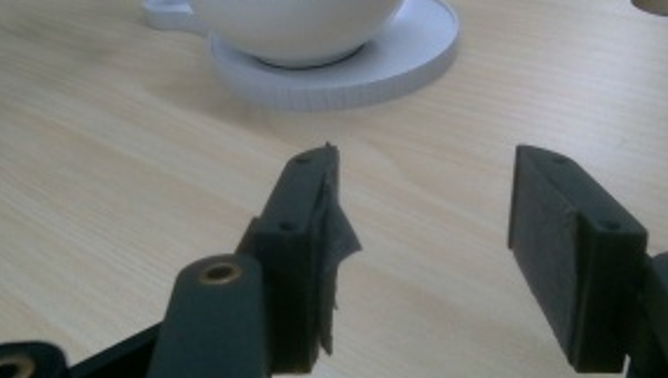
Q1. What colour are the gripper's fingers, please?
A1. Black or very dark grey

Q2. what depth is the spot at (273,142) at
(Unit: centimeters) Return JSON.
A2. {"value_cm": 27.4}

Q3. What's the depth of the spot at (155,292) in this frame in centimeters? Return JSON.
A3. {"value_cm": 20.8}

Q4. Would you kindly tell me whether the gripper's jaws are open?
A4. Yes, the gripper's jaws are open.

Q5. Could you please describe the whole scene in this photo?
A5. A dark two-fingered gripper reaches in from the bottom of the view, with its jaws open and nothing between them. Beyond it, a rounded pale object rests on a flat, round base with a small tab at one side. Everything is set on a light surface with a wood grain, and a small part of another object shows at the top right corner.

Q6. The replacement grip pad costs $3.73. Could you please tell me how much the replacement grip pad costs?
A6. The replacement grip pad costs $3.73.

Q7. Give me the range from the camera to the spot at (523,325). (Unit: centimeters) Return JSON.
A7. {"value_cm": 17.8}

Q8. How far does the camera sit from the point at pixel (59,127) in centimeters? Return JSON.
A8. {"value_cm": 30.4}

